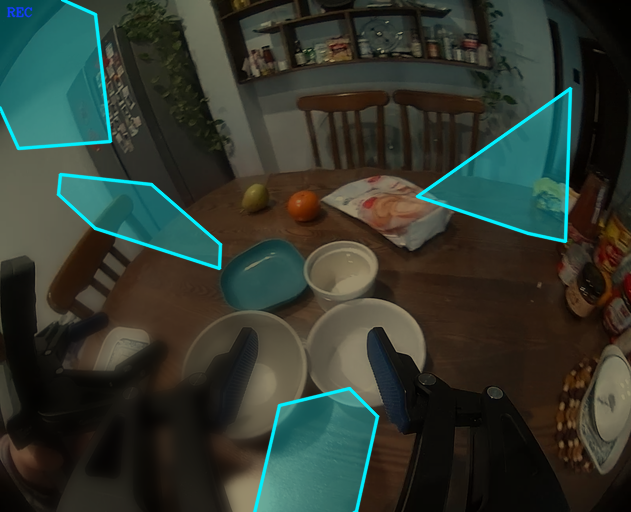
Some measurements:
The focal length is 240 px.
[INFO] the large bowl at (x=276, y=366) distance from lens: 263 mm
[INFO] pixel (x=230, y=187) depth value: 657 mm
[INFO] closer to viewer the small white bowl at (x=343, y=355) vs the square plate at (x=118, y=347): The small white bowl
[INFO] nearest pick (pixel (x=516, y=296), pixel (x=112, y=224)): Pixel (x=516, y=296)
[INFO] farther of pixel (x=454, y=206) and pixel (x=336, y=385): Pixel (x=454, y=206)
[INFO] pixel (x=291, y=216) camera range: 448 mm
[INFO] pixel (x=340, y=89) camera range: 1031 mm
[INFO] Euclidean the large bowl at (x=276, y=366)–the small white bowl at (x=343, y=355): 79 mm
